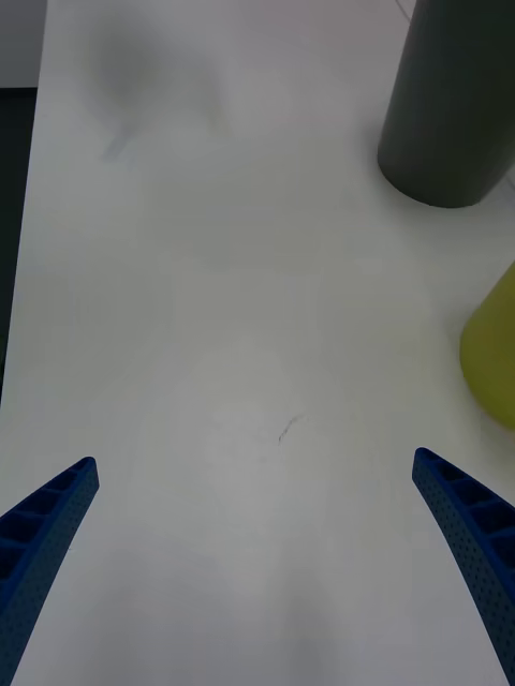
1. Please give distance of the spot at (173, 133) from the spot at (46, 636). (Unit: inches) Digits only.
21.3
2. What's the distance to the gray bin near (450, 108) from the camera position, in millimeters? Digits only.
413
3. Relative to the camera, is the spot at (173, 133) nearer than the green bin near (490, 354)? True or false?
false
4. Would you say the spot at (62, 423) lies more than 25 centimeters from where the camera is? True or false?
true
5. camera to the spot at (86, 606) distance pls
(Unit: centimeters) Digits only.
29.1
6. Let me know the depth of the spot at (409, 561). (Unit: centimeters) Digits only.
32.7
